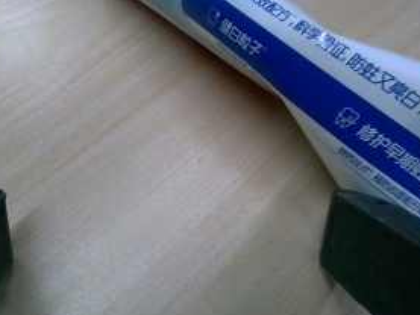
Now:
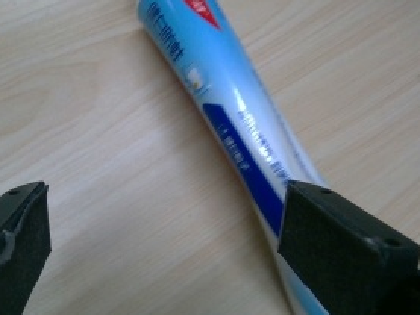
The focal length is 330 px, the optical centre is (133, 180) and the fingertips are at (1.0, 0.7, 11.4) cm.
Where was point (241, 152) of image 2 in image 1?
[246, 32]
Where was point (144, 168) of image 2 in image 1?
[128, 115]
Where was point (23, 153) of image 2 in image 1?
out of view
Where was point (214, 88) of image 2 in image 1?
out of view
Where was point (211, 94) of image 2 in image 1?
out of view
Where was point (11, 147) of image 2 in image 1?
out of view
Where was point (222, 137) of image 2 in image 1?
[213, 27]
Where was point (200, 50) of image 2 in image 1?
out of view
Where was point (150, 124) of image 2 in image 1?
[128, 67]
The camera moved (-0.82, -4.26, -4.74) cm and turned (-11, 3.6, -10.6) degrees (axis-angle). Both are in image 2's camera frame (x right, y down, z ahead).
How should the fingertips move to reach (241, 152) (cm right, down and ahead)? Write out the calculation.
Same point in image 1: (246, 32)
Lens distortion: small
With the camera's turn undone = (246, 32) rotated by (11, -3.6, 10.6) degrees = (267, -23)
Disparity in y = -23 - 152 = -175 px
Pixels from centre = -23 - 180 = -203 px
Depth = (focal length × move down - pixels from centre × move ahead) / disparity = (330 × (-4.26) - (-203) × (-4.74)) / (-175) = (-1405.8 - 962.22) / (-175) = -2368.02 / (-175) = 13.5 cm
Right of the camera = (x - centre x) × depth / focal length = (241 - 133) × 13.5 / 330 = 4.4 cm
Down from the camera = (y - centre y) × depth / focal length = (152 - 180) × 13.5 / 330 = -1.1 cm
From the fingertips = (right, down, depth) - fingertips = (4.4, -1.1, 13.5) - (1.0, 0.7, 11.4) = (3.4, -1.8, 2.1) cm
If I closed now, would that point be between the fingertips? no
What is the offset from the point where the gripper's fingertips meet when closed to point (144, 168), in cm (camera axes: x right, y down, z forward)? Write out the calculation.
Same point in image 1: (128, 115)
Lens distortion: small
With the camera's turn undone = (128, 115) rotated by (11, -3.6, 10.6) degrees = (125, 44)
Disparity in y = 44 - 168 = -124 px
Pixels from centre = 44 - 180 = -136 px
Depth = (focal length × move down - pixels from centre × move ahead) / disparity = (330 × (-4.26) - (-136) × (-4.74)) / (-124) = (-1405.8 - 644.64) / (-124) = -2050.44 / (-124) = 16.5 cm
Right of the camera = (x - centre x) × depth / focal length = (144 - 133) × 16.5 / 330 = 0.6 cm
Down from the camera = (y - centre y) × depth / focal length = (168 - 180) × 16.5 / 330 = -0.6 cm
From the fingertips = (right, down, depth) - fingertips = (0.6, -0.6, 16.5) - (1.0, 0.7, 11.4) = (-0.4, -1.3, 5.1) cm
If I closed now, would that point be between the fingertips? no
